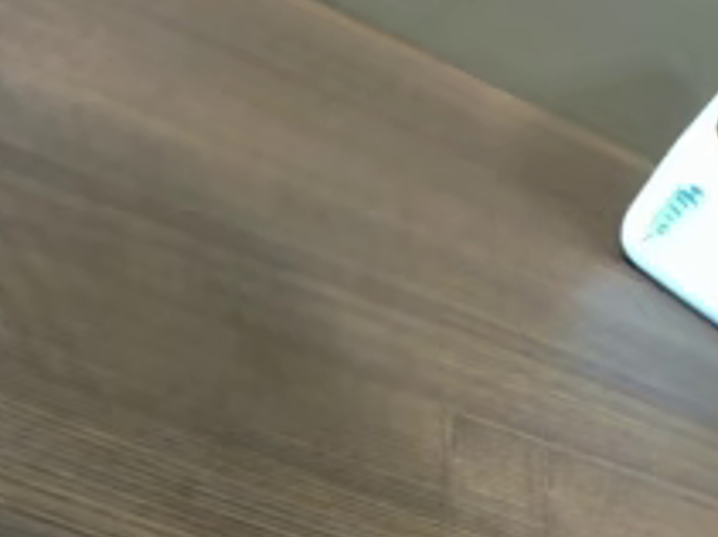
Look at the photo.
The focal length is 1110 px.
depth order the spot at (188, 76) vs the spot at (202, 463) - farther: The spot at (188, 76)
